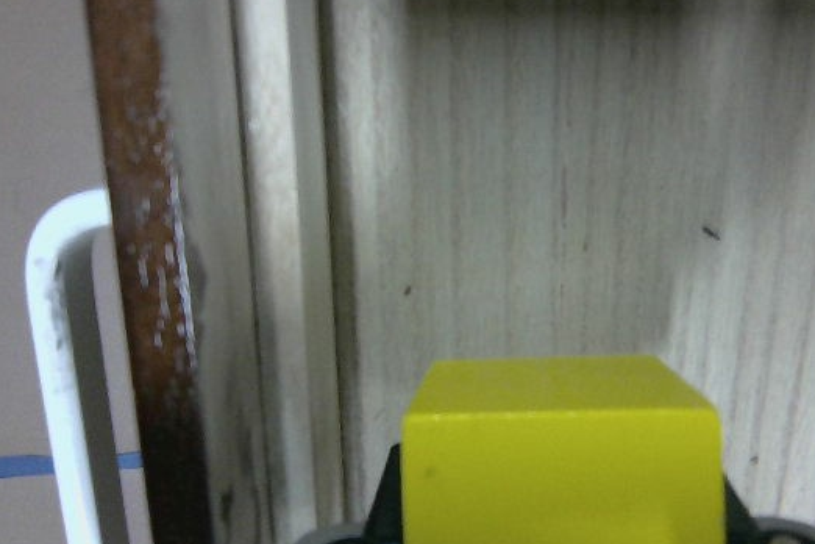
To line the gripper up with the yellow block seen at [559, 474] in its own frame, it must move 2.2 cm up.
